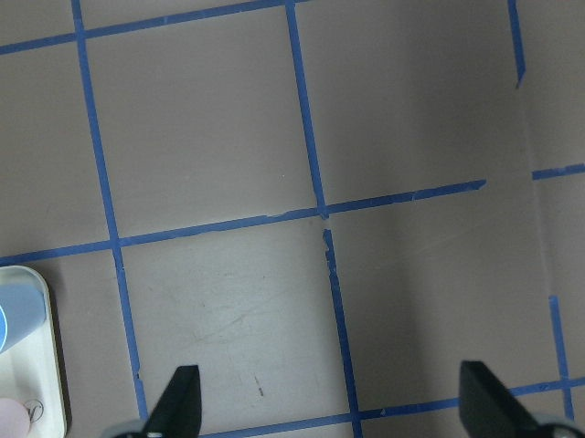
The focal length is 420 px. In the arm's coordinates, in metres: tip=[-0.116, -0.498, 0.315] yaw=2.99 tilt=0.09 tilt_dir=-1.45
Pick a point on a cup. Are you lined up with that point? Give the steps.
Cup: at (23, 312)
Where the gripper would land: (313, 266)
Gap right in the picture: about -0.305 m
Gap up in the picture: about -0.039 m
Picture right, in the arm's axes = (cos(yaw), sin(yaw)) = (cos(2.99), sin(2.99)) = (-0.989, 0.151)
Picture up, in the arm's axes = (-sin(yaw), cos(yaw)) = (-0.151, -0.989)
Move = gap right * picture right + gap up * picture up = -0.305 * (-0.989, 0.151) + (-0.039) * (-0.151, -0.989) = (0.308, -0.007) m
Goal = tip + move = (-0.116, -0.498) + (0.308, -0.007) = (0.192, -0.505) m
Length of the move = sqrt(0.308^2 + (-0.007)^2) = 0.308 m
Lined up (within 0.02 m)? 0.308 >= 0.02, so no
